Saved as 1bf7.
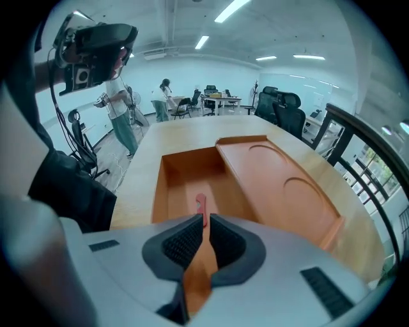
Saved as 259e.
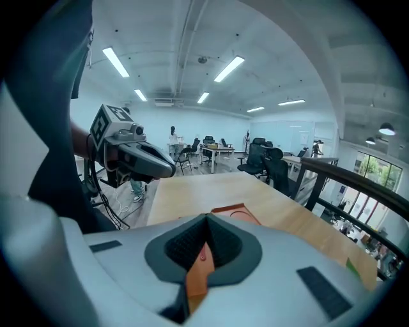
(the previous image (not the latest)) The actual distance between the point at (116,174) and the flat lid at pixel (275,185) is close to 202 centimetres.
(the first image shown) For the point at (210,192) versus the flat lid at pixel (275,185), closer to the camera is the flat lid at pixel (275,185).
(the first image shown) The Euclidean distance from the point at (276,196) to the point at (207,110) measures 427 centimetres.
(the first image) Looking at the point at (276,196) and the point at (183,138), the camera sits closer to the point at (276,196).
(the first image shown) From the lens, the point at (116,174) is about 132 centimetres away.
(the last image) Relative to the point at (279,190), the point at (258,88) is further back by 228 centimetres.
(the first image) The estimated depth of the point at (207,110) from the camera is 368 centimetres.
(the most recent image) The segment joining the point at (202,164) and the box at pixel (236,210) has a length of 362 centimetres.
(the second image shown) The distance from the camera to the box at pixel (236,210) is 34 centimetres.
